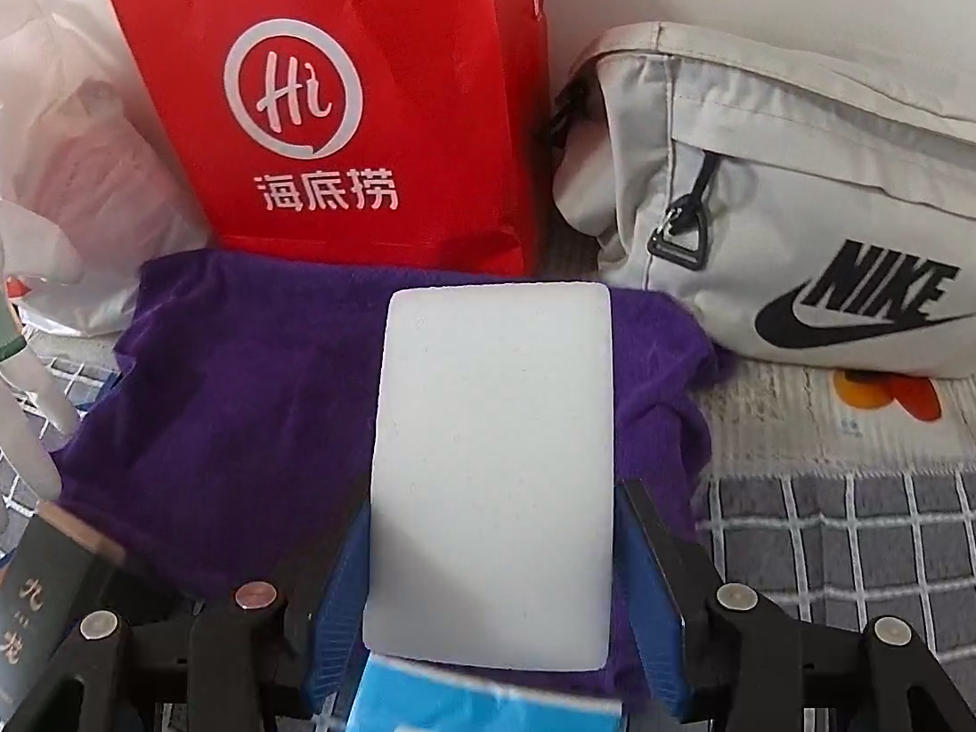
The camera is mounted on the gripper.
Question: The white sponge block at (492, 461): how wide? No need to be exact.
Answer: roughly 5 cm

